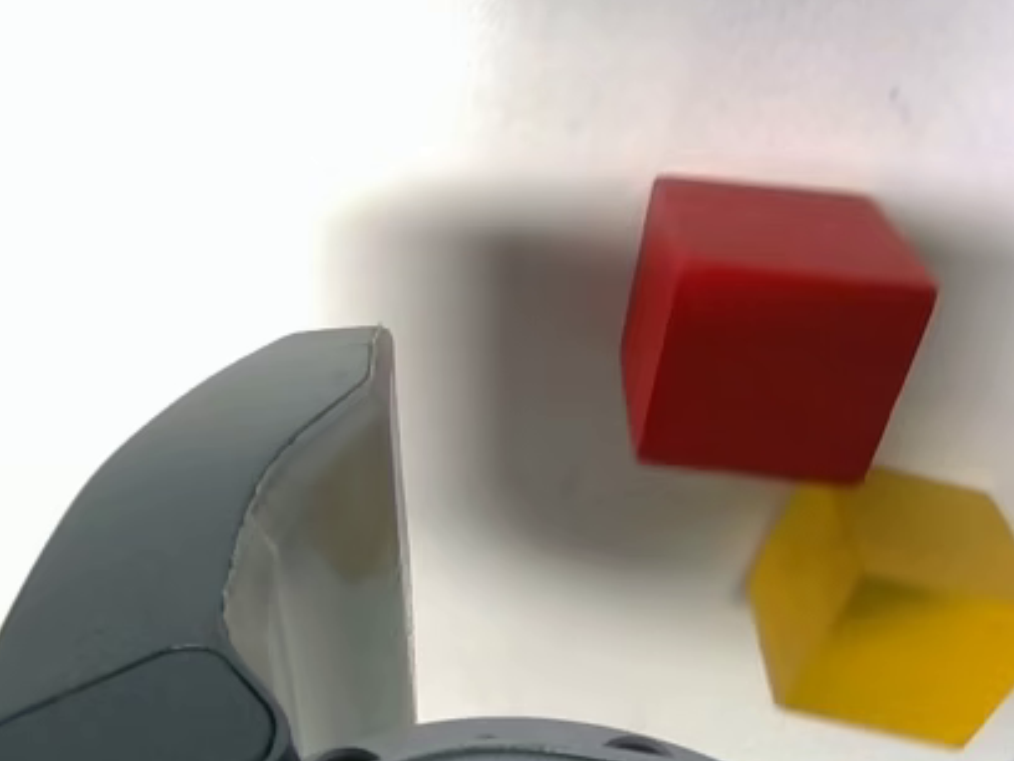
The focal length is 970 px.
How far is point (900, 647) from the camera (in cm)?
18.9
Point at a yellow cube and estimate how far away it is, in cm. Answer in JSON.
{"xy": [903, 610], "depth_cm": 18.4}
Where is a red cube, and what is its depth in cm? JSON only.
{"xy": [776, 314], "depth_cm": 15.4}
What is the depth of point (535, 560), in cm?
24.0
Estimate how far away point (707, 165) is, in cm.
18.2
